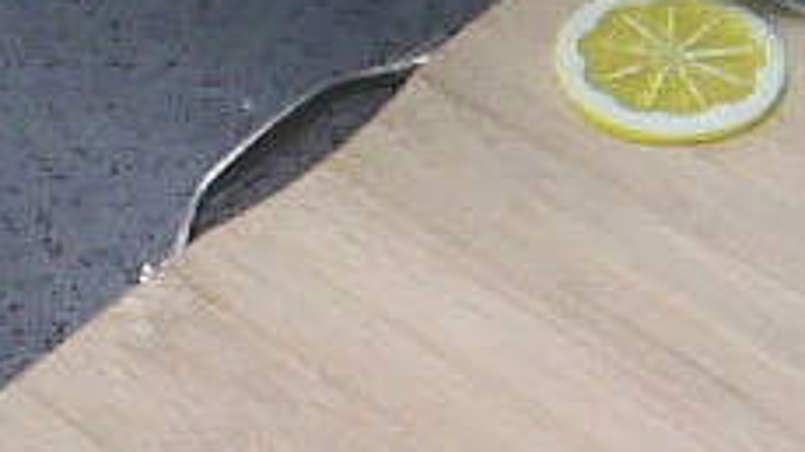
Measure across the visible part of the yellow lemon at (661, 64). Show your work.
Physical span ≈ 5.8 cm
Endpoints: (554, 64), (785, 64)
Span in the image = 785 - 554 = 231 px
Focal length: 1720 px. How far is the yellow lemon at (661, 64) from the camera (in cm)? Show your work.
Distance = focal length × physical span / span in the image = 1720 × 5.8 / 231 = 43.2 cm
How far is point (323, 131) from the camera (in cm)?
44.3
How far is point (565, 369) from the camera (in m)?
0.380
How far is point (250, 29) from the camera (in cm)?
47.3
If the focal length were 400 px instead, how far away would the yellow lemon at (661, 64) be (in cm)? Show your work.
Distance = focal length × physical span / span in the image = 400 × 5.8 / 231 = 10.0 cm
